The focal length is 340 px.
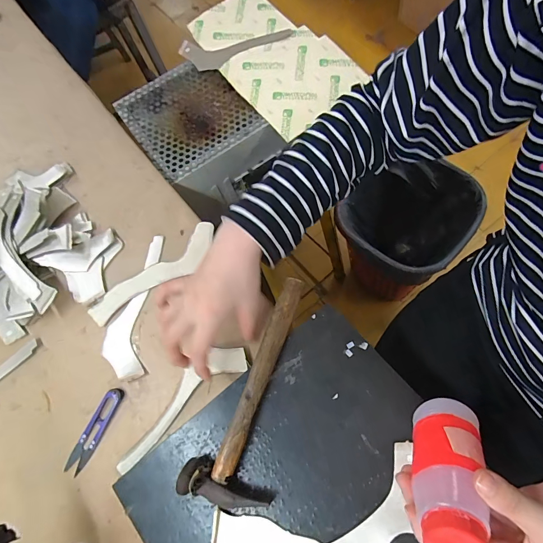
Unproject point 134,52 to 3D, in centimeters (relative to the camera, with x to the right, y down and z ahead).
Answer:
(-47.6, -77.2, 135.8)

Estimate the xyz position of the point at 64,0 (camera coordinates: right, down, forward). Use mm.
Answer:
(-545, -721, 1058)

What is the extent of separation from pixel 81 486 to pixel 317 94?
612 millimetres

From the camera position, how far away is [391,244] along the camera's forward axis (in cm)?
107.7

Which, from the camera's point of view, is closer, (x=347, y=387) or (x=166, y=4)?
(x=347, y=387)

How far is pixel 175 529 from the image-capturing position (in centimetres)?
32.2

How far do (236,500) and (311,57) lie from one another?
634 millimetres

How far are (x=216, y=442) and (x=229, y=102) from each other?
1.677 ft

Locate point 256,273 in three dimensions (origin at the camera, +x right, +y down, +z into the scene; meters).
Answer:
(-0.012, 0.004, 0.356)

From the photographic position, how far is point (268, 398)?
35.5 cm

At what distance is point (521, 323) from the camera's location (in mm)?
369

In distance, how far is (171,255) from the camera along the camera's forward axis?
471 millimetres

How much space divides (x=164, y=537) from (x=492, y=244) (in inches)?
21.22

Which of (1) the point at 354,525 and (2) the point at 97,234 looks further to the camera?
(2) the point at 97,234

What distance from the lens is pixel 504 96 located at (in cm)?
26.0

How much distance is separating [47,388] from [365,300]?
858mm

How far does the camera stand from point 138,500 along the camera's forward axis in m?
0.337

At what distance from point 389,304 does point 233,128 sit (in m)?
0.734

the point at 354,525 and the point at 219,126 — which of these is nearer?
the point at 354,525

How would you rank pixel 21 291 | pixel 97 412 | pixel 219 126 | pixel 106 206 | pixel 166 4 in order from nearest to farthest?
pixel 97 412 < pixel 21 291 < pixel 106 206 < pixel 219 126 < pixel 166 4

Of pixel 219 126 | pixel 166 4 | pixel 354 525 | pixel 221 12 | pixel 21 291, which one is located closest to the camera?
pixel 354 525

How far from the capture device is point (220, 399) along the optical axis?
365 millimetres

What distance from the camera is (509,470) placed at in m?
0.342
